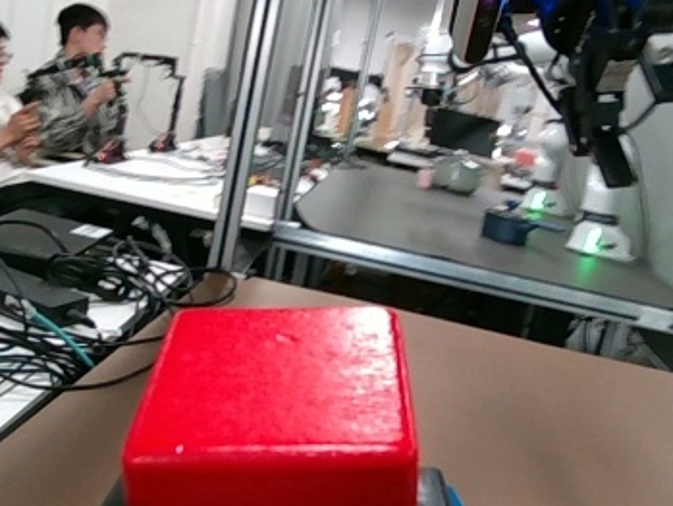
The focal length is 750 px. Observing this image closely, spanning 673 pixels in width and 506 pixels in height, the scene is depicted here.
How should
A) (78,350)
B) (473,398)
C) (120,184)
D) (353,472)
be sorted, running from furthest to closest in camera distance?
(120,184)
(473,398)
(78,350)
(353,472)

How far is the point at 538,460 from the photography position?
89.2cm

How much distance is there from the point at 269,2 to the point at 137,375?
0.704 metres

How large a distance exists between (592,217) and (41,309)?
2.079 metres

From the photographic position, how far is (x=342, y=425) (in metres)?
0.124

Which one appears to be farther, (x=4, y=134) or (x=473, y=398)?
(x=4, y=134)

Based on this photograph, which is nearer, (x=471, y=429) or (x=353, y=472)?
(x=353, y=472)

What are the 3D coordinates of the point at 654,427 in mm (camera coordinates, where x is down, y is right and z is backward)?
(249, 455, -1080)

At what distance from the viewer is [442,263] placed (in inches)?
77.61

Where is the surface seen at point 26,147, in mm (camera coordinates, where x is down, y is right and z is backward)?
(-376, -1111, -2639)

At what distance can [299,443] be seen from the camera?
0.396 ft

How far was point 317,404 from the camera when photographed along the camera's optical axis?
0.424 feet

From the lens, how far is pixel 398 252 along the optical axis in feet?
6.473

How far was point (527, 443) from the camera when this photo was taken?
0.934 metres

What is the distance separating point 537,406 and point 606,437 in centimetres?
10.1

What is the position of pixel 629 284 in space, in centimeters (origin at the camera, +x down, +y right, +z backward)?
(9.2, 85.9, -220.1)

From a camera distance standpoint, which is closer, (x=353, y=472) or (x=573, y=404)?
(x=353, y=472)

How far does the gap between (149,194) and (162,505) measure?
2.047m

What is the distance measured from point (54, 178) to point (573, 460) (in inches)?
66.41

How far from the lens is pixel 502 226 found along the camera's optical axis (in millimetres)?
2509

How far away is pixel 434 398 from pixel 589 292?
1.100 metres

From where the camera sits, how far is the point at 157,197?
2054 mm

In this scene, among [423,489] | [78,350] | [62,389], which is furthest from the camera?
[78,350]
